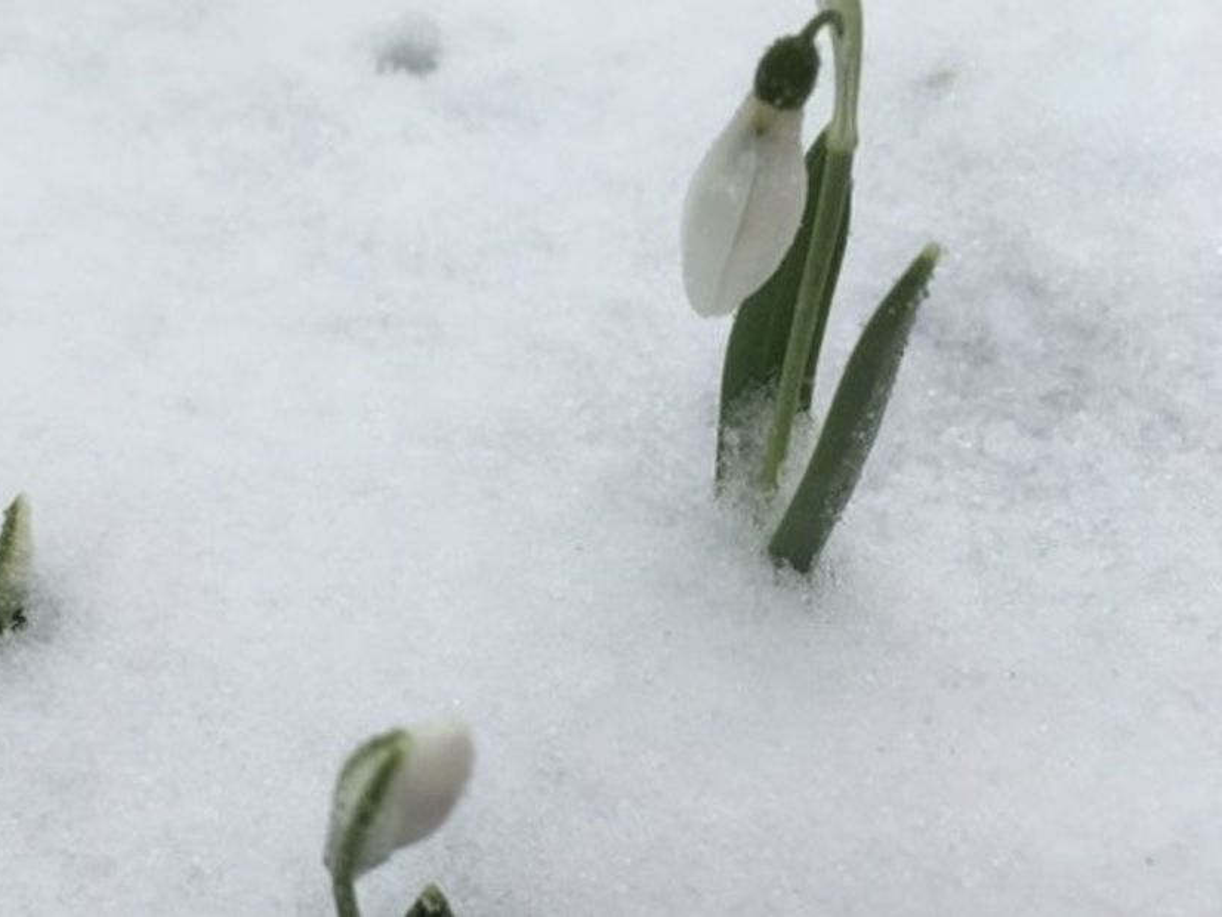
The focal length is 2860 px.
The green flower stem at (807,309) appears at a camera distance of 28.5cm.
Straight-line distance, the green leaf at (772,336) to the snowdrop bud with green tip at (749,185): 4.6cm.
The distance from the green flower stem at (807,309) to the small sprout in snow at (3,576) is 8.9cm.
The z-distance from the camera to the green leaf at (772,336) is 30.1cm.
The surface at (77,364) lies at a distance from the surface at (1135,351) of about 12.3cm.
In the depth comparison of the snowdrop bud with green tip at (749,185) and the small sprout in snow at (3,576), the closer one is the snowdrop bud with green tip.
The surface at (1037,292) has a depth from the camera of 33.9cm.
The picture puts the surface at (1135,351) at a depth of 33.1cm.
